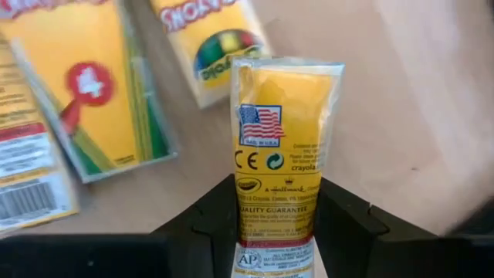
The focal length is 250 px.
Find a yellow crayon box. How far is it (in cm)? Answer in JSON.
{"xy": [214, 33], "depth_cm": 9.2}
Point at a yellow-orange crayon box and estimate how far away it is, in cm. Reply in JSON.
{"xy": [71, 37], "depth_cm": 8.3}
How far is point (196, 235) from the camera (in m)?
0.06
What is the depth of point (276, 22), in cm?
11.1
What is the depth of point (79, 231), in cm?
10.7
